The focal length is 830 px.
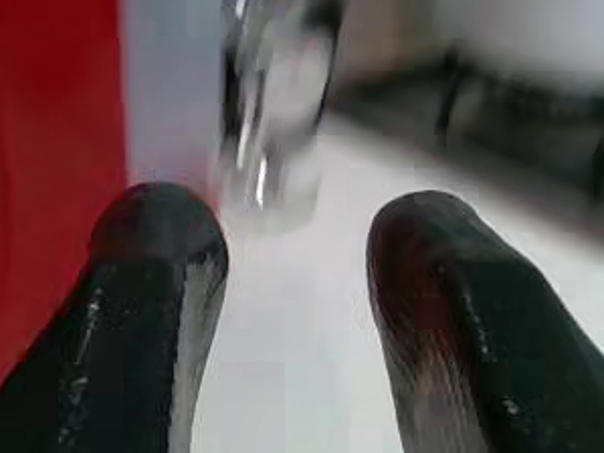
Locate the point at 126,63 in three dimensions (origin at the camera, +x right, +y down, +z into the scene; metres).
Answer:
(-0.056, -0.052, 0.253)

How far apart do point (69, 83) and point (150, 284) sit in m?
0.184

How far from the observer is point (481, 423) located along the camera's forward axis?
66 mm

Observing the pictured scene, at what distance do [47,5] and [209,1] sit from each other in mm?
67

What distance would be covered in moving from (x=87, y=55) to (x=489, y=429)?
0.674 ft

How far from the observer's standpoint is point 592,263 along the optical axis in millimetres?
389

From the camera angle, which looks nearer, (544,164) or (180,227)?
(180,227)

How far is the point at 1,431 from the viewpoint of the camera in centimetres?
6.2

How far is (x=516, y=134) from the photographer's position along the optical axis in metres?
0.480

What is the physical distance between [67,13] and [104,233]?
16.3 cm

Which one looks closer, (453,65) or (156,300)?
(156,300)

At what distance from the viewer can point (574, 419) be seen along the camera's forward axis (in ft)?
0.211

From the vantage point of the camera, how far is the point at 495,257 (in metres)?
0.081

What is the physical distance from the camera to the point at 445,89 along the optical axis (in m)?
0.530

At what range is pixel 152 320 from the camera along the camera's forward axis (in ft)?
0.229

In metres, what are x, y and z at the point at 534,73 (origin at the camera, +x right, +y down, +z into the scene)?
(0.131, -0.087, 0.469)

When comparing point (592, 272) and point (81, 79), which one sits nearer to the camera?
point (81, 79)

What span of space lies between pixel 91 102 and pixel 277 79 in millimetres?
201

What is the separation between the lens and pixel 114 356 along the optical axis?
0.216 ft

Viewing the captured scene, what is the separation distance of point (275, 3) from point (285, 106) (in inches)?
2.93

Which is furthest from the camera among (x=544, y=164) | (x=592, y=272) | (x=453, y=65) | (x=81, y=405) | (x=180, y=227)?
(x=453, y=65)

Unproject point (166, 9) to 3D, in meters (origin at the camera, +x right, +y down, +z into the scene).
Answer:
(-0.044, -0.070, 0.257)

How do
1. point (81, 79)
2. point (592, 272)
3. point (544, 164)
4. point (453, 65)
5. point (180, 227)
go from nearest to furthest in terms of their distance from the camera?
1. point (180, 227)
2. point (81, 79)
3. point (592, 272)
4. point (544, 164)
5. point (453, 65)
